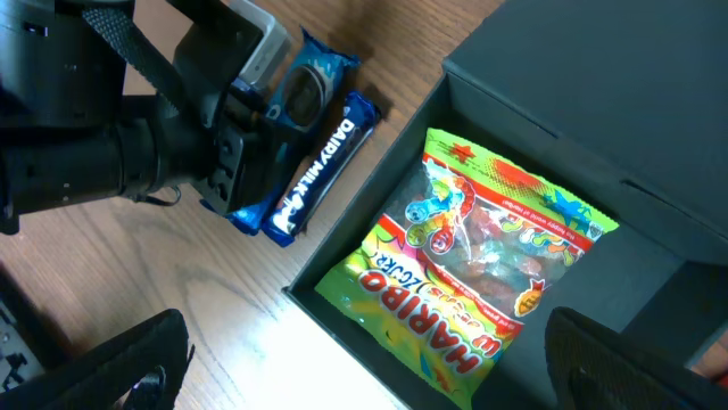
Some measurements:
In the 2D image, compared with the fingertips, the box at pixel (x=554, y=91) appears higher.
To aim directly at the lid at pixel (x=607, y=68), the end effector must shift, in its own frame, up.
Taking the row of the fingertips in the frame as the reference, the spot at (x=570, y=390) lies below it.
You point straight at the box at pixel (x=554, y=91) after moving 11.3 cm right and 4.1 cm up.
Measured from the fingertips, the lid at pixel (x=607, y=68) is 22.9 cm away.
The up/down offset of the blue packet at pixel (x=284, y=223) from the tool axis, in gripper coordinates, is 7.5 cm down.
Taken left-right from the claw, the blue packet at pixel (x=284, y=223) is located 6.6 cm left.
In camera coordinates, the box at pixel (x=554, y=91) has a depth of 21.6 cm.
